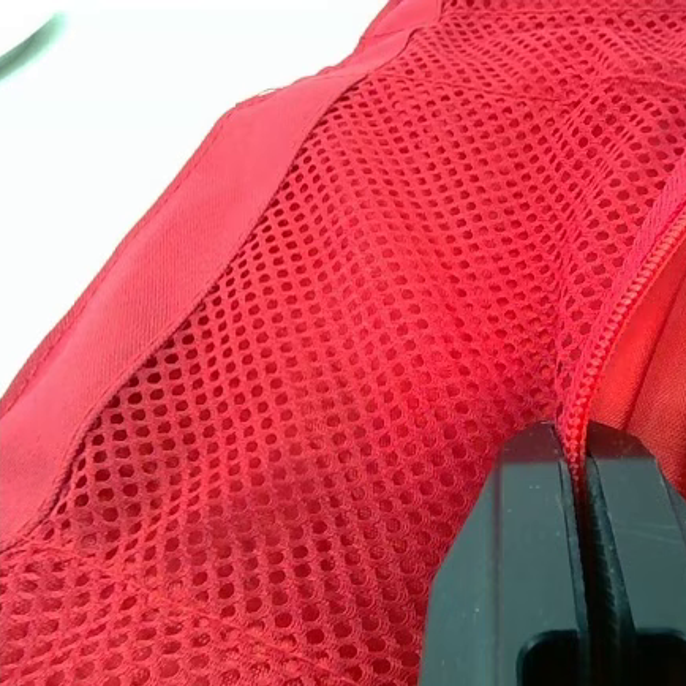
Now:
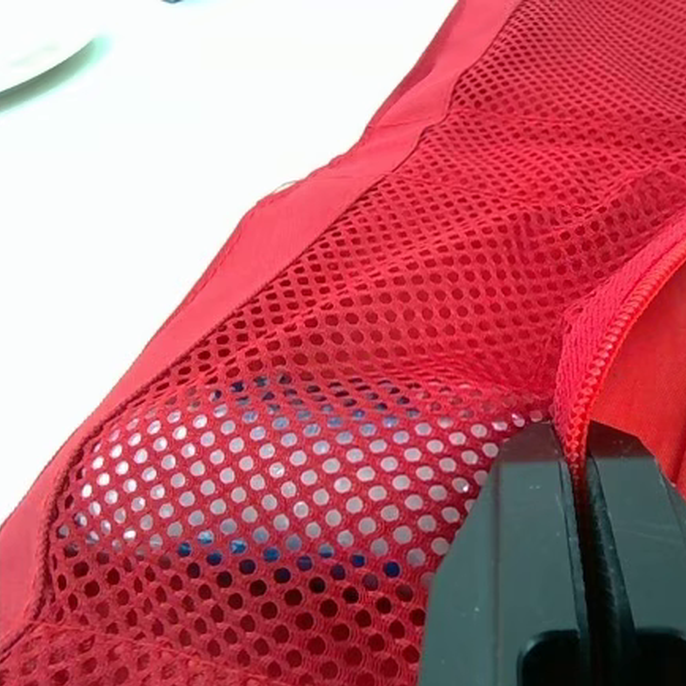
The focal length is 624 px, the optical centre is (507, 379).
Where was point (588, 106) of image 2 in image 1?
out of view
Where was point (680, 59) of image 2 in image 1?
out of view
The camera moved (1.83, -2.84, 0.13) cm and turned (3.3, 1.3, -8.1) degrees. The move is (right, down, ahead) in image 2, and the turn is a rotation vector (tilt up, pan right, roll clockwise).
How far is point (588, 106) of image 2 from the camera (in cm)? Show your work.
In image 1: out of view, so can't triangulate
Depth by eye ≈ 17.1 cm
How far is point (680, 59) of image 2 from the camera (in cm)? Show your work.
In image 1: out of view, so can't triangulate
Depth by eye ≈ 18.0 cm
